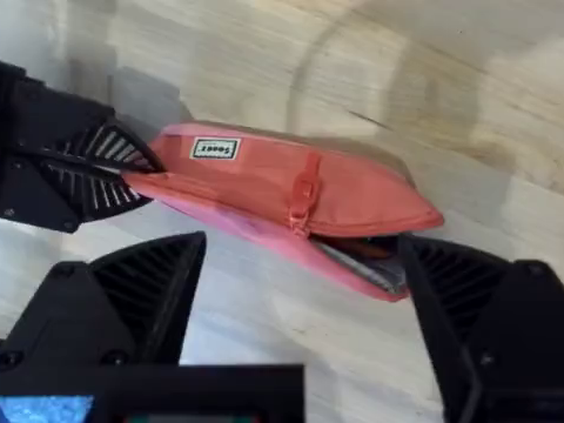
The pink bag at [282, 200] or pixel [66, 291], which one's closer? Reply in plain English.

Pixel [66, 291] is nearer the lens.

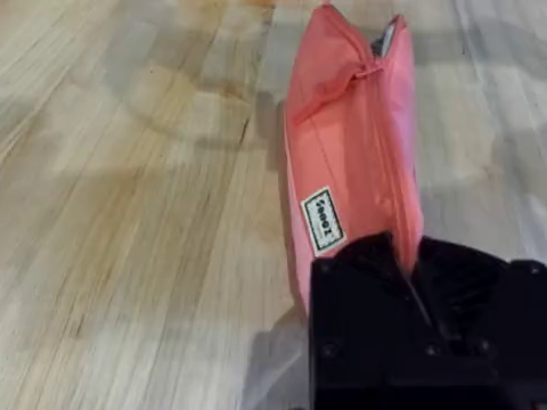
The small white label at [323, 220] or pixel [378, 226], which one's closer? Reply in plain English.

Pixel [378, 226] is nearer the lens.

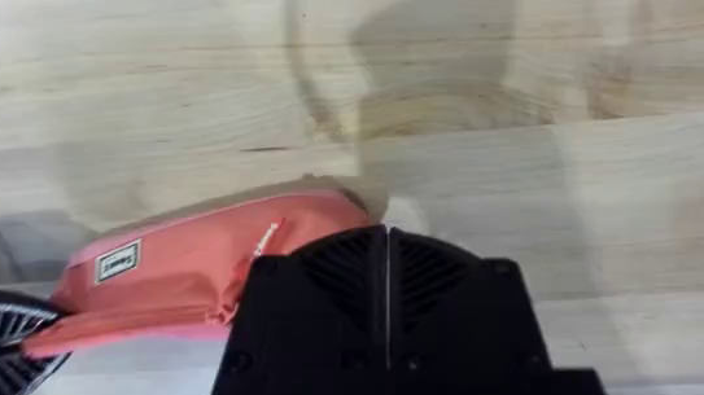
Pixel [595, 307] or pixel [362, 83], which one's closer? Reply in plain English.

Pixel [362, 83] is nearer the lens.

